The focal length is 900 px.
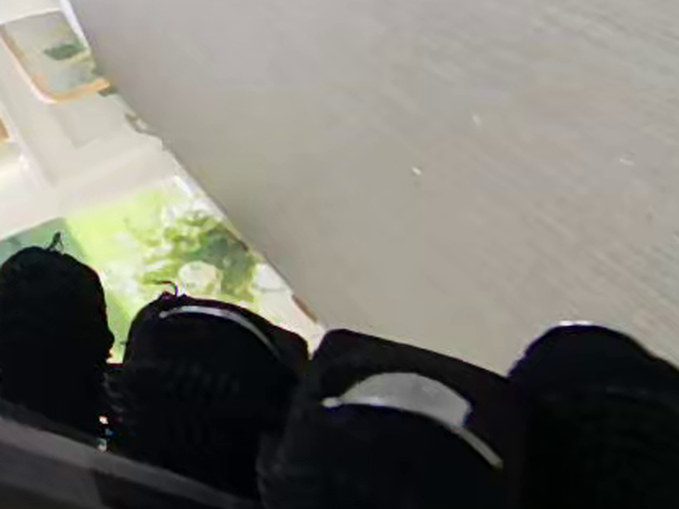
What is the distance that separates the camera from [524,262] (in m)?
0.335

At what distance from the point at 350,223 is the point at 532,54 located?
0.695 ft

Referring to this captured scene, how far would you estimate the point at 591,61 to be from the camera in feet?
0.812

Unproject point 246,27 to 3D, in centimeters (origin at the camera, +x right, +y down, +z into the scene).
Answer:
(-4.6, -11.3, 45.6)

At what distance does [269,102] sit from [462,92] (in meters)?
0.191

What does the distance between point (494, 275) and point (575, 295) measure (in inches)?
1.82

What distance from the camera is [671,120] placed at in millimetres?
237

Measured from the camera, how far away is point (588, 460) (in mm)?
105

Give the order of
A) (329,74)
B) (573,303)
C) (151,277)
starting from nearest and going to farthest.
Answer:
(573,303) → (329,74) → (151,277)

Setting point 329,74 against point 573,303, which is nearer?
point 573,303

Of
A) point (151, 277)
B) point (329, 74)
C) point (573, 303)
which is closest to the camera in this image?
point (573, 303)

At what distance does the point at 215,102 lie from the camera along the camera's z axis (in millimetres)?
577

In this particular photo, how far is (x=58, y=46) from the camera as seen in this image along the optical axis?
3.050ft

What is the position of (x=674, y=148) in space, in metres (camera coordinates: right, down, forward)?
(0.072, -0.025, 0.241)

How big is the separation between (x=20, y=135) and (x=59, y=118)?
4.1cm

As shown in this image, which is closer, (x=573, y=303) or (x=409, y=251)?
(x=573, y=303)

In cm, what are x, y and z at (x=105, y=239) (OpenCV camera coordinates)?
(-18.2, -1.1, 69.9)

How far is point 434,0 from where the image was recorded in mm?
294

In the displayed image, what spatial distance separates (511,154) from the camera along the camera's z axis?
1.003ft

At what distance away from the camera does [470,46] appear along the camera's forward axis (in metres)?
0.290

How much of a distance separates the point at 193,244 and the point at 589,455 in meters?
0.593

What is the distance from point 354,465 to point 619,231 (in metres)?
0.209
